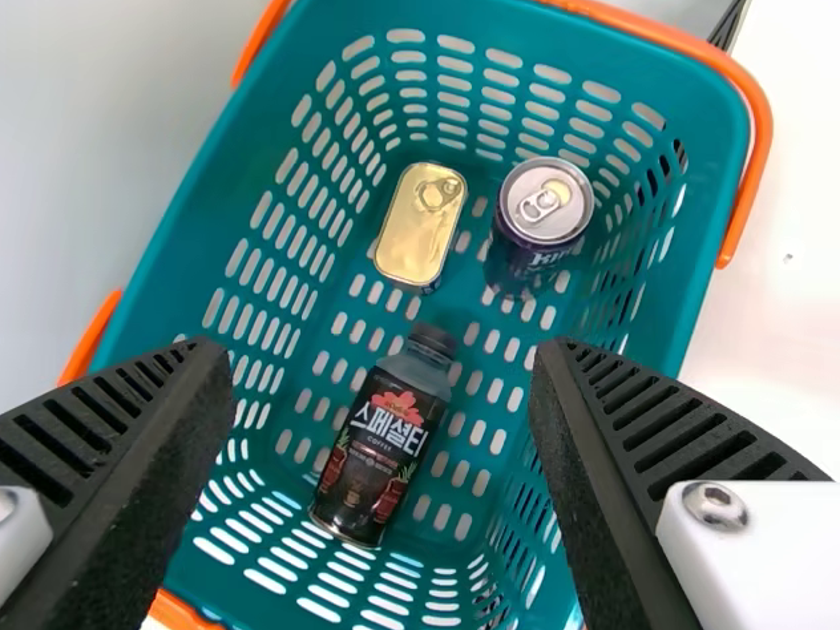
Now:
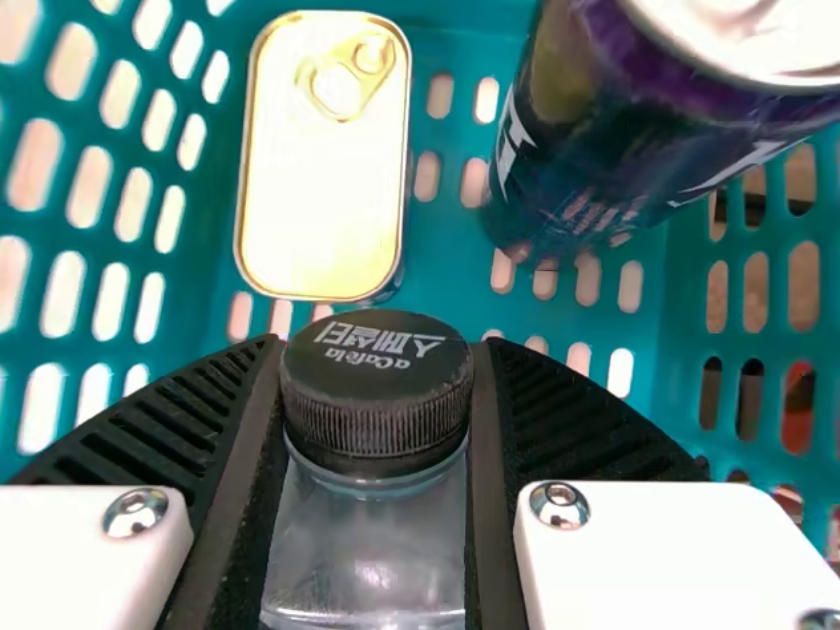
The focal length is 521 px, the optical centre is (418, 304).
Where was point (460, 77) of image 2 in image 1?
[490, 199]
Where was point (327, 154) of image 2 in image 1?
[421, 223]
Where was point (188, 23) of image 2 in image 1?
[376, 153]
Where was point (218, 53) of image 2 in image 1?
[383, 166]
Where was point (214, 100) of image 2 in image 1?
[375, 185]
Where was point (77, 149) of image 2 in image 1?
[329, 199]
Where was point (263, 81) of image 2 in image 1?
[403, 187]
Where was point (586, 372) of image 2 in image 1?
[516, 353]
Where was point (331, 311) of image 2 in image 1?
[402, 293]
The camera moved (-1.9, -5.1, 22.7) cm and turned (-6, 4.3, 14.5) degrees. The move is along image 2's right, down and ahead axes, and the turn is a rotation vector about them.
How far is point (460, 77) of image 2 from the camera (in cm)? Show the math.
In image 1: (490, 199)
Lens distortion: small
Corrected for the turn = (490, 199) rotated by (6, -4.3, -14.5) degrees = (416, 132)
Disparity in y = 132 − 77 = 55 px
Pixels from centre = 132 − 304 = -172 px
Depth = (focal length × move down − pixels from centre × move ahead) / disparity = (521 × (-5.1) − (-172) × 22.7) / 55 = (-2657.1 − (-3904.4)) / 55 = 1247.3 / 55 = 22.7 cm
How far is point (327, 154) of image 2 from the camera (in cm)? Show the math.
In image 1: (421, 223)
Lens distortion: small
Corrected for the turn = (421, 223) rotated by (6, -4.3, -14.5) degrees = (354, 173)
Disparity in x = 354 − 327 = 27 px
Pixels from centre = 354 − 418 = -64 px
Depth = (focal length × move right − pixels from centre × move ahead) / disparity = (521 × (-1.9) − (-64) × 22.7) / 27 = (-989.9 − (-1452.8)) / 27 = 462.9 / 27 = 17.1 cm
